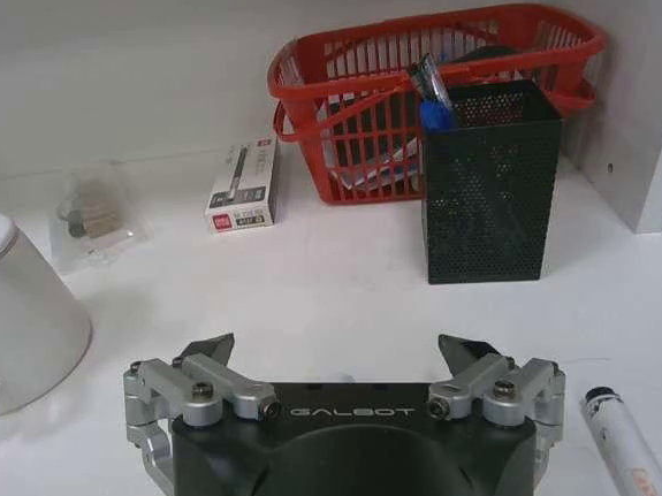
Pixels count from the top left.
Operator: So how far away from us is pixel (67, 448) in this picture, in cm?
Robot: 24
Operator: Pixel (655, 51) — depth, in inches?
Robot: 11
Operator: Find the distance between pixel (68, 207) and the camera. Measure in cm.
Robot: 44
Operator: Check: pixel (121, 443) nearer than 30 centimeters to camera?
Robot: Yes
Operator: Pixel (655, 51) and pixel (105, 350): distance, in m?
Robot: 0.40
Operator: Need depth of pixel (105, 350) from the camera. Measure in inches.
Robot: 12
